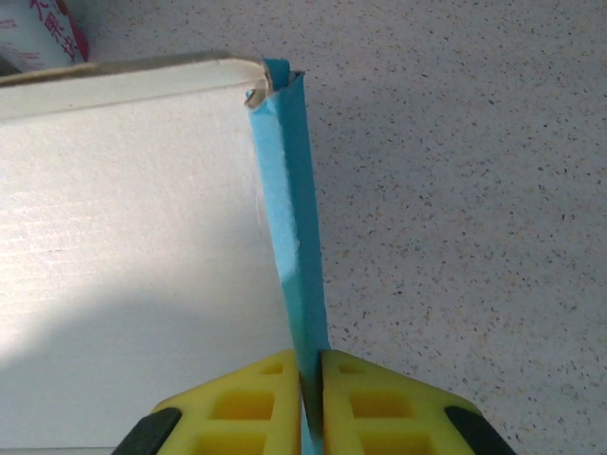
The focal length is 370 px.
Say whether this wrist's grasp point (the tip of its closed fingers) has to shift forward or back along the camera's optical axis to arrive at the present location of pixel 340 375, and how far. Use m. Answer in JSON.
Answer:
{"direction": "back", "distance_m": 0.018}

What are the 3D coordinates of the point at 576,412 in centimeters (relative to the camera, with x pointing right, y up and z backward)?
(16.1, -10.8, -21.8)

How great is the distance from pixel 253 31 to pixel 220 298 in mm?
309

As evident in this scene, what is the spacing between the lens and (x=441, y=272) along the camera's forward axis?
25.0cm

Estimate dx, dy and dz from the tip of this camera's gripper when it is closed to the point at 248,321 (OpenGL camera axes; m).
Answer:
(-0.017, 0.010, -0.009)

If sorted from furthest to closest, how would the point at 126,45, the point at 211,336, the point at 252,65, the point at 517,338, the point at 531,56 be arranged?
1. the point at 126,45
2. the point at 531,56
3. the point at 517,338
4. the point at 211,336
5. the point at 252,65

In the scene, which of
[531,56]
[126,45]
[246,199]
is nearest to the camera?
[246,199]

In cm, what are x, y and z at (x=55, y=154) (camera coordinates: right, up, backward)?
(-5.3, 1.7, -7.9)

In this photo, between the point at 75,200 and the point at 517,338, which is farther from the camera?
the point at 517,338

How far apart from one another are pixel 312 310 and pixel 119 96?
5.5 cm

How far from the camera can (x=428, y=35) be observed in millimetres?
323

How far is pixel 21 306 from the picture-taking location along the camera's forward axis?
0.109 m

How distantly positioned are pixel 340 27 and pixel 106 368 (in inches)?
12.77

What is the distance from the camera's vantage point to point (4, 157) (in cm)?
8.1

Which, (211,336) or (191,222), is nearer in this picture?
(191,222)

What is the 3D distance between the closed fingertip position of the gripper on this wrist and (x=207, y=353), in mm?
37

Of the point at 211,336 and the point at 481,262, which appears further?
the point at 481,262

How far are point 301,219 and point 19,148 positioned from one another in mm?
64

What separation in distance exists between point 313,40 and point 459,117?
0.470 ft

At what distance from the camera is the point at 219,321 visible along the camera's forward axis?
0.103 meters

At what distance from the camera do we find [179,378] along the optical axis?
0.401ft

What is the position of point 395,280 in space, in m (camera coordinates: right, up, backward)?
(0.061, -0.033, -0.250)

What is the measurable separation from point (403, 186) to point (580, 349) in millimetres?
153

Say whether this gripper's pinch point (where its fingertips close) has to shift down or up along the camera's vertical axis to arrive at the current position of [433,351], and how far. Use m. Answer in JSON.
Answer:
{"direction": "down", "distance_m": 0.041}

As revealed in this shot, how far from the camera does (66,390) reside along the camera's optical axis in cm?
13.1

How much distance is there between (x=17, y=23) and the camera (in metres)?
0.256

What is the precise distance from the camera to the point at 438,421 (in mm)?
59
